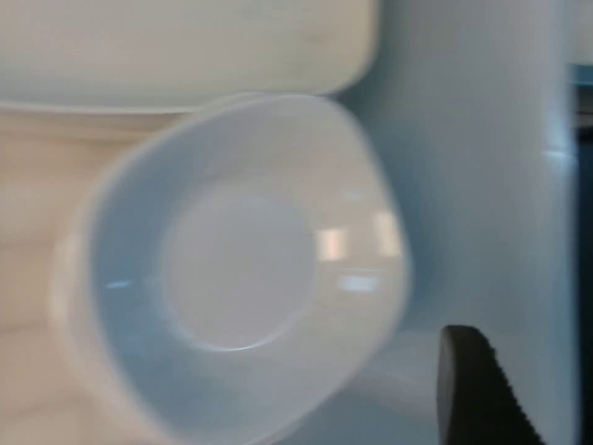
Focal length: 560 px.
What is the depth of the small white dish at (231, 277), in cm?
22.1
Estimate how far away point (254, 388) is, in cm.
22.9
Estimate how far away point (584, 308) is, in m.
0.48
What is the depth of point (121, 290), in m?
0.21
